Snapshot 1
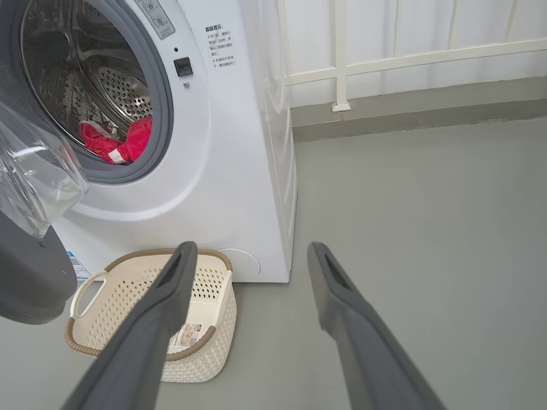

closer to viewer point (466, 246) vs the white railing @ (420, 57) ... point (466, 246)
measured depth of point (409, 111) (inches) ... 45.7
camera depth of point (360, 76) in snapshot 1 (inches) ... 52.5
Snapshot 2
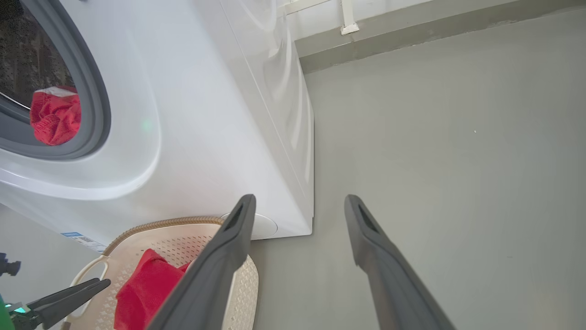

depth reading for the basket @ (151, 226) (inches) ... 16.6
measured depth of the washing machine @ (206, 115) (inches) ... 9.6
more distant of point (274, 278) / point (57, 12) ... point (274, 278)
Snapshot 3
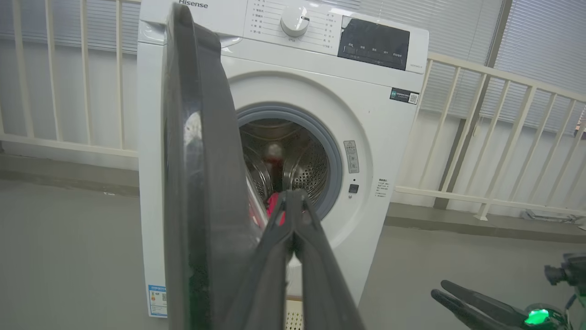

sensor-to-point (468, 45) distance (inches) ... 52.0
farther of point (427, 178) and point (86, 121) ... point (427, 178)
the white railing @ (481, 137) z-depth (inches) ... 57.0
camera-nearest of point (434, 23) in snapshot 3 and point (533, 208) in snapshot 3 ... point (434, 23) in snapshot 3
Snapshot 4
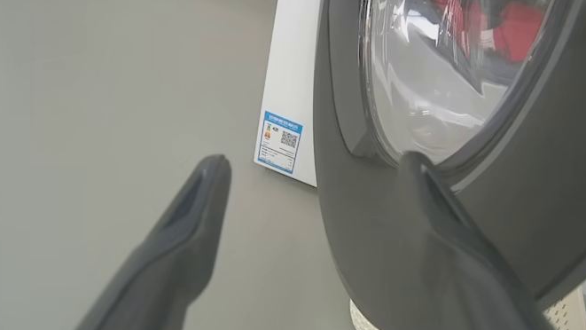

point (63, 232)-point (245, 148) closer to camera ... point (63, 232)
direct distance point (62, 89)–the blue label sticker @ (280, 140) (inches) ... 18.9
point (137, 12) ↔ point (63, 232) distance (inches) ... 28.5
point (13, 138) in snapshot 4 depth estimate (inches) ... 29.6
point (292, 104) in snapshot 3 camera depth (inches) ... 19.0
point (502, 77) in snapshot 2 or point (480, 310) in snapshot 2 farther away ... point (502, 77) in snapshot 2
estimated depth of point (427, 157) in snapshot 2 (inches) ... 20.0
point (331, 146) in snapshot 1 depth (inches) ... 46.7
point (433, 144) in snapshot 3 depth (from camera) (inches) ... 58.5
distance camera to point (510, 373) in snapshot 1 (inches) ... 17.3
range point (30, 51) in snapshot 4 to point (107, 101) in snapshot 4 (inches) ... 10.2
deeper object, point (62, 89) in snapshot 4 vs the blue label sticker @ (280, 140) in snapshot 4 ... point (62, 89) in snapshot 4
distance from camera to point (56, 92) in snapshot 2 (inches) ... 14.8
